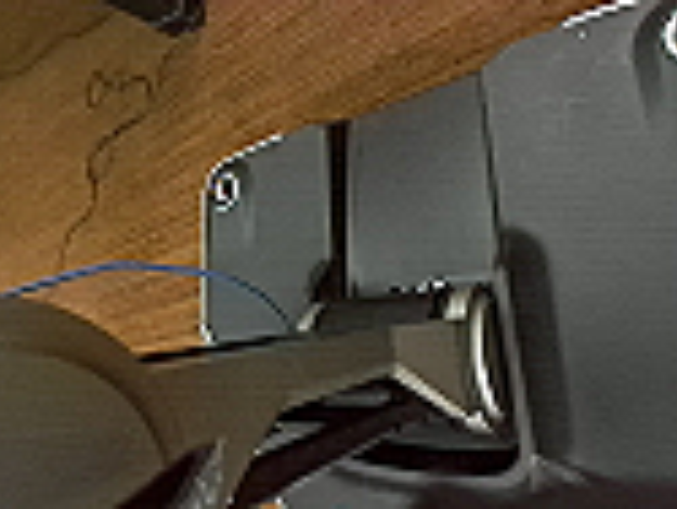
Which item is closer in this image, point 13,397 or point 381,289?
point 13,397

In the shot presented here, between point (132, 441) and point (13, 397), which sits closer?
point (13, 397)

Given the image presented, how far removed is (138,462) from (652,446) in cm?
41.3

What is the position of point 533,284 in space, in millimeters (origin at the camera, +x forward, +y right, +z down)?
(445, 171, 26)

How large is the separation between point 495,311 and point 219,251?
41.5 cm

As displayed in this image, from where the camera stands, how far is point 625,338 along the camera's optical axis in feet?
1.35

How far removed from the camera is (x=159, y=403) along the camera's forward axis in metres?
0.14

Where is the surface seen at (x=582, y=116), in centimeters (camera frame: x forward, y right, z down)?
(45.5, 21.7, -12.4)

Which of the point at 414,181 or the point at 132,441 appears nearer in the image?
the point at 132,441

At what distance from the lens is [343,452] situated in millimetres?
299

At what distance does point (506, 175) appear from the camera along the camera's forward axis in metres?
0.48

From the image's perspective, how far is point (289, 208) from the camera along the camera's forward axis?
63.1 cm

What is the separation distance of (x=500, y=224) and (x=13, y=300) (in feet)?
1.39

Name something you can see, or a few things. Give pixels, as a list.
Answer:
- brown floor (257, 83)

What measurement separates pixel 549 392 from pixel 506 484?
0.08 metres

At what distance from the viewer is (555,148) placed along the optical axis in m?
0.46

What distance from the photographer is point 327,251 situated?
58.6cm

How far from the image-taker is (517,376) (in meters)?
0.41
